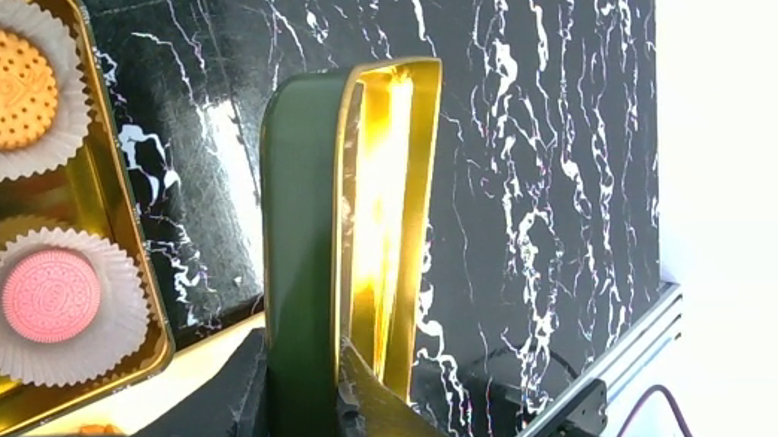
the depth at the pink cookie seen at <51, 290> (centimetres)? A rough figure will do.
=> about 27 cm
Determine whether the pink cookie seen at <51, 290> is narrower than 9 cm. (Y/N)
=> Y
